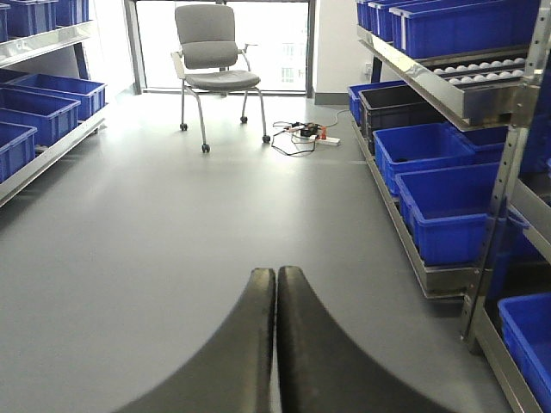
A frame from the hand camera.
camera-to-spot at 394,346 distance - 4 feet
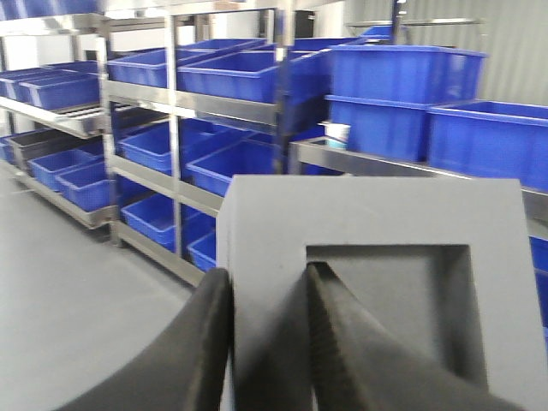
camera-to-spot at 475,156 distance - 3 feet
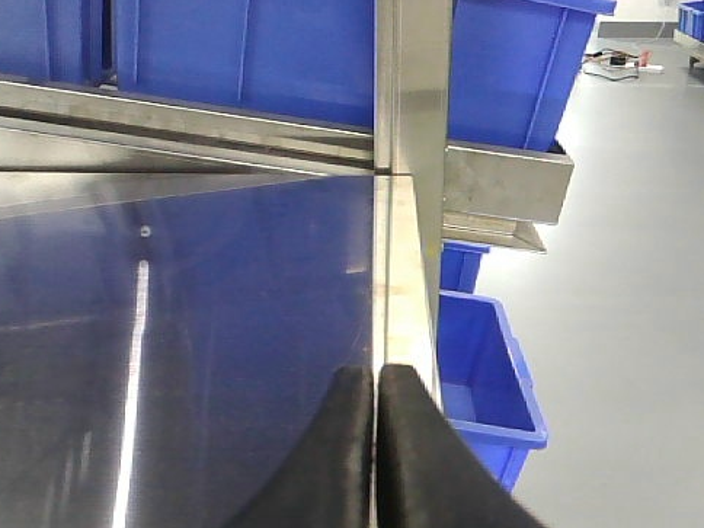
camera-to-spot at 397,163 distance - 2 feet
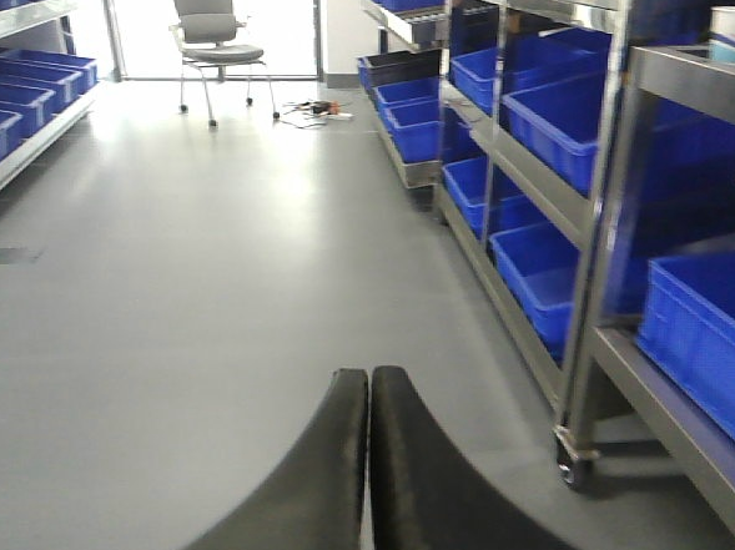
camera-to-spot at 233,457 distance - 5 feet
